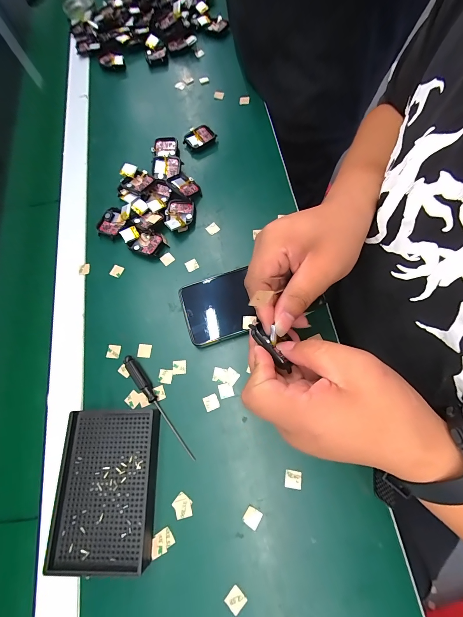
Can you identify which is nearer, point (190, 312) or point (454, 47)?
point (454, 47)

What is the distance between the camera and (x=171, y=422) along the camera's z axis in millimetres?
301

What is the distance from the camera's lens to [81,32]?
55.5 cm

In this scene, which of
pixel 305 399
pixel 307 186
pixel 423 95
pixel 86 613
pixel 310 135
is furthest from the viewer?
pixel 307 186

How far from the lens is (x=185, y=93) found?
0.48 metres

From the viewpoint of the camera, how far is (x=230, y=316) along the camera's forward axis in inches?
12.73

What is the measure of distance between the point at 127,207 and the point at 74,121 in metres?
0.34

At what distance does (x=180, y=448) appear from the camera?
0.959 feet

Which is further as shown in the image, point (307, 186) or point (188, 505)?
point (307, 186)

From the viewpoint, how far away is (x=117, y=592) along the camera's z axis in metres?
0.26

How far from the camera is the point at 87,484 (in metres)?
0.28

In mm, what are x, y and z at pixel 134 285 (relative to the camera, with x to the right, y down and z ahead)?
(-127, -30, 363)

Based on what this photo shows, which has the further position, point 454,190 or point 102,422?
point 102,422

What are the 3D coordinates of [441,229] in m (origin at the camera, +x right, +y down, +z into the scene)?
(0.148, -0.055, 0.195)

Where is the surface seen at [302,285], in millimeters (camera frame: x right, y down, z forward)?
(57, -18, 221)

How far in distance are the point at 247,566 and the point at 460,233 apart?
0.33 meters

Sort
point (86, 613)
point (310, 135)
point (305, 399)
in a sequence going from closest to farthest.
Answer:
point (305, 399) → point (86, 613) → point (310, 135)

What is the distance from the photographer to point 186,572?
0.26 metres

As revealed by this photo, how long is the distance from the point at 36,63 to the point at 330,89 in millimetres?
1401

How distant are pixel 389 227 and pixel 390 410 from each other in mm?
154

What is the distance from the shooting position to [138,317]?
1.143 feet

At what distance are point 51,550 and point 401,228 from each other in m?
0.42

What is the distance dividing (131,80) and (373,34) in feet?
1.34
